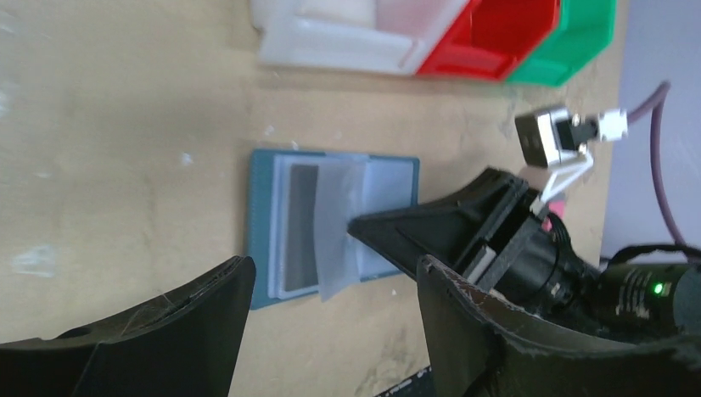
Camera-to-point 547,220 range? A rough figure will do. Answer in a sentence.
Answer:
From the viewpoint of this photo, point 547,220 is 26 cm away.
Check if point 607,52 is closer to camera than point 95,92. Yes or no?
Answer:
No.
How much further from the lens than point 302,41 is point 397,65? A rough figure will do. Answer in a sentence.
Answer:
Measured from the camera, point 397,65 sits behind point 302,41 by 5 cm.
Let me know the depth of point 329,323. A rough figure will do. Answer in a sentence.
Answer:
The distance between the lens and point 329,323 is 29 cm.
In the actual world, point 329,323 is how far from point 397,65? A rough figure will do. Answer in a sentence.
Answer:
The 3D distance between point 329,323 and point 397,65 comes to 20 cm.
Estimate depth: point 118,186. A rough figure will do. Answer in a sentence.
Answer:
The z-distance from the camera to point 118,186 is 19 cm.
how far is point 547,220 from point 95,92 in real life
A rough figure will do. Answer in a sentence.
Answer:
The actual distance between point 95,92 and point 547,220 is close to 29 cm.
